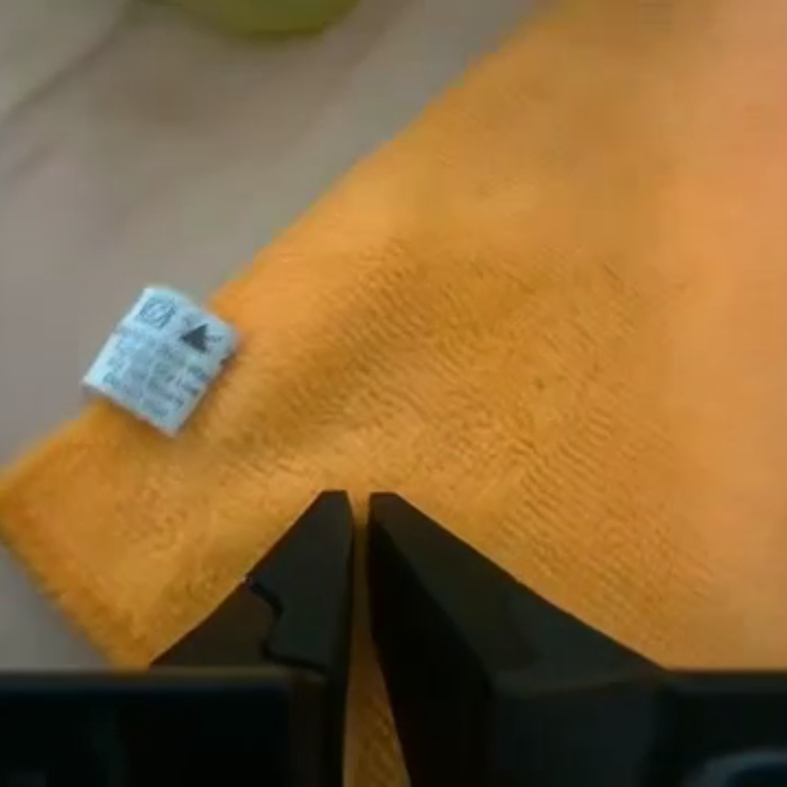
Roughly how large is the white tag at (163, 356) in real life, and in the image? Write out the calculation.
Physical size ≈ 2.0 cm
Edges: (126, 410), (198, 306)
Size in pixels = sqrt((198 - 126)^2 + (410 - 306)^2) = 126 px
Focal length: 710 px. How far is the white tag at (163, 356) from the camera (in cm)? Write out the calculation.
Distance = focal length * physical size / size in pixels = 710 * 2.0 / 126 = 11.3 cm
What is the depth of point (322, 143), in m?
0.130
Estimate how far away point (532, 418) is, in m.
0.112
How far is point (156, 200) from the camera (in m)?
0.125
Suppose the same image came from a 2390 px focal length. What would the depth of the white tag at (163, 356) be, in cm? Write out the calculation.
Distance = focal length * physical size / size in pixels = 2390 * 2.0 / 126 = 37.9 cm
